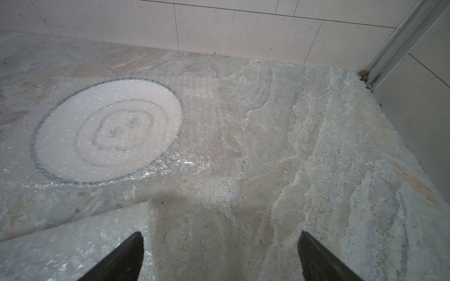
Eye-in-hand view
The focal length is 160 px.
Before approaching the grey-ringed plate at 107,131, the arm must first move 0.156m to the left and 0.006m up.
The forward offset of the grey-ringed plate at 107,131 from the gripper's fingertips along the tool axis is 0.136m.
